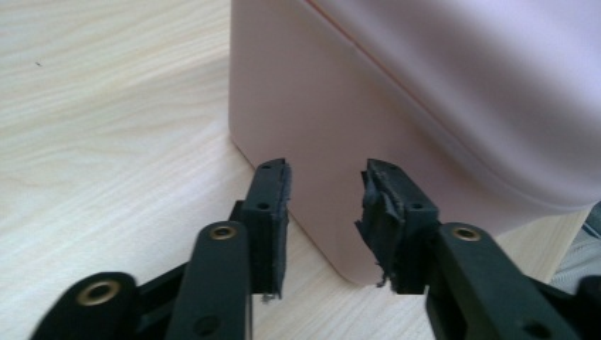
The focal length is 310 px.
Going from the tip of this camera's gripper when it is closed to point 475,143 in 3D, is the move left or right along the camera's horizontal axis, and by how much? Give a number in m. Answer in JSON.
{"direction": "right", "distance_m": 0.037}

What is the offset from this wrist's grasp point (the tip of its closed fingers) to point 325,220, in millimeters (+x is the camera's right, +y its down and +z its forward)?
(4, 19, 51)

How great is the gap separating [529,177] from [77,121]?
239 millimetres

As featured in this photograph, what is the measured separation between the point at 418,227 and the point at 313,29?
7.3 cm

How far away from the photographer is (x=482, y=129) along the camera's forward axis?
0.08 metres

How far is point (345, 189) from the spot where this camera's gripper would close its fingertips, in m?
0.02

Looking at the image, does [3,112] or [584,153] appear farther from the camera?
[3,112]

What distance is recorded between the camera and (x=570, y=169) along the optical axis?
0.07 m

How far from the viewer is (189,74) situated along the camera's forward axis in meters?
0.24

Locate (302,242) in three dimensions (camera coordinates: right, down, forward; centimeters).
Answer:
(0.1, 4.5, 19.1)

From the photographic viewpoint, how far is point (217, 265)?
62 mm

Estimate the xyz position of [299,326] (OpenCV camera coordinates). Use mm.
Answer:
(0, 85, 166)

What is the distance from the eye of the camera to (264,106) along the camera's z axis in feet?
0.51

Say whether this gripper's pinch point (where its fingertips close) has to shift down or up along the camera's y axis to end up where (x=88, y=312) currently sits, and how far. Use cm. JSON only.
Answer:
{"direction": "down", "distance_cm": 1.8}

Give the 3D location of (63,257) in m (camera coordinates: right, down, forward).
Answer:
(-0.123, 0.045, 0.157)

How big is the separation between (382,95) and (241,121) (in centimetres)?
10.5

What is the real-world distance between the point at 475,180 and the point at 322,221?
0.301 feet

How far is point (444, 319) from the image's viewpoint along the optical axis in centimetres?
6.8

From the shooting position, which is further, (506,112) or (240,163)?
(240,163)

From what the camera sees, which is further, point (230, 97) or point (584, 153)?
point (230, 97)

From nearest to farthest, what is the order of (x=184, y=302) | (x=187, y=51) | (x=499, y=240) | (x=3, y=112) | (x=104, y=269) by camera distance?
(x=184, y=302) → (x=104, y=269) → (x=3, y=112) → (x=499, y=240) → (x=187, y=51)

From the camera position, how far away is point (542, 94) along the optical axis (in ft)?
0.23

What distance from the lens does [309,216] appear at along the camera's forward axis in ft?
0.57

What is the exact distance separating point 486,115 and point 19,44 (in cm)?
29.8

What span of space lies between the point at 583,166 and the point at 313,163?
0.10 meters

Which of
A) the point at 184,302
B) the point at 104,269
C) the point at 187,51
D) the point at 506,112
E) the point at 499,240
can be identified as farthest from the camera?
the point at 187,51

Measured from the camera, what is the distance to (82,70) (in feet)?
0.72
